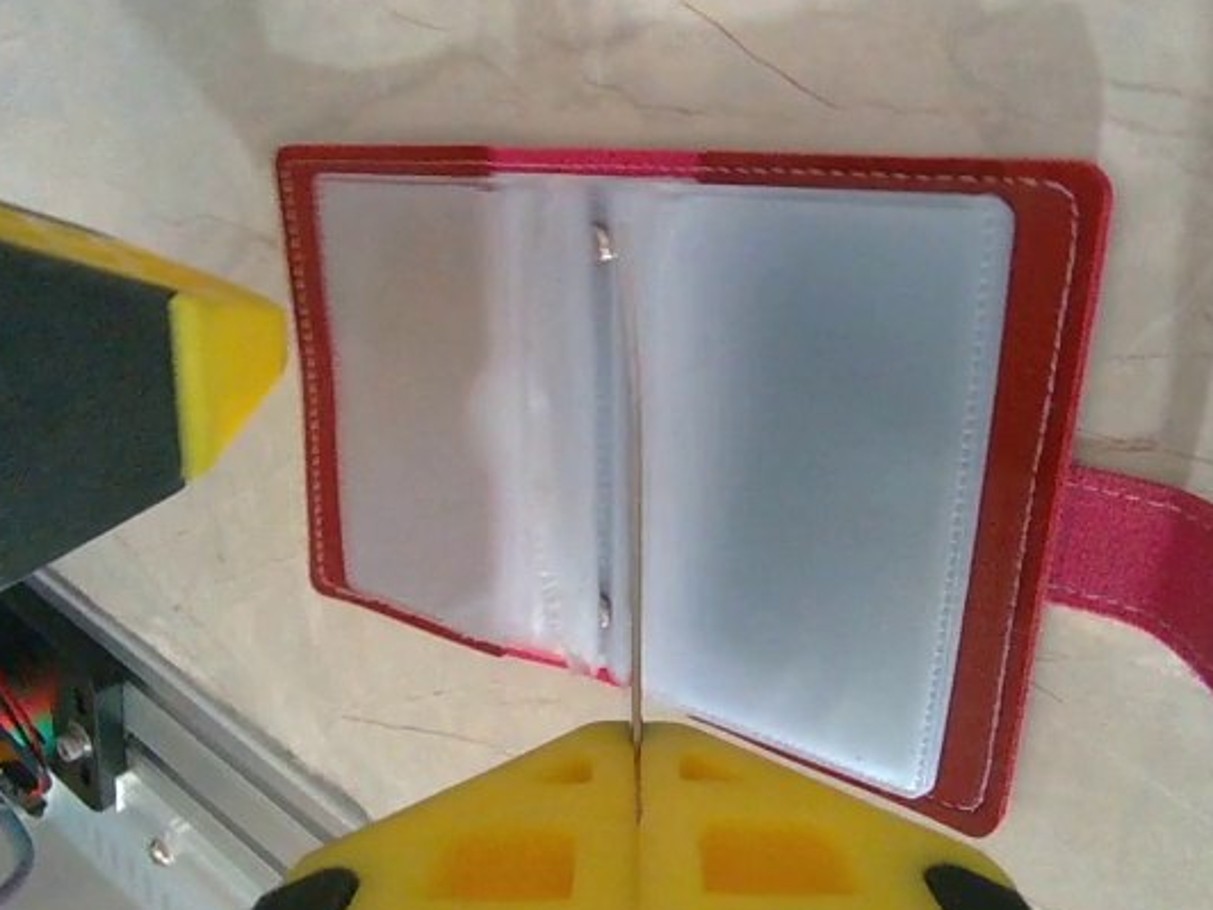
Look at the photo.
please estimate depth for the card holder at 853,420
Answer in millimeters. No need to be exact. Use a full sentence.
The range from the camera to the card holder at 853,420 is 133 mm.
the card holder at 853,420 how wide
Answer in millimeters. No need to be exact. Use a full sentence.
The physical width of the card holder at 853,420 comes out to 97 mm.
